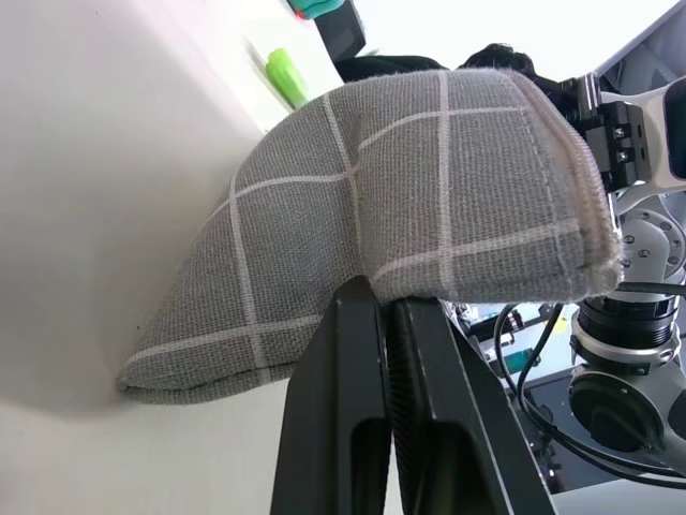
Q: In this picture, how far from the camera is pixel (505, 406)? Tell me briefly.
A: The depth is 0.064 metres.
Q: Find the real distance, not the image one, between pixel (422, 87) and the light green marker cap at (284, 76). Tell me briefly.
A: The distance is about 0.224 metres.
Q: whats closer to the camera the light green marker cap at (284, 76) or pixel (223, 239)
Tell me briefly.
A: Closer: pixel (223, 239)
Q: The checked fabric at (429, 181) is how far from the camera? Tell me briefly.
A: It's about 0.097 metres away.
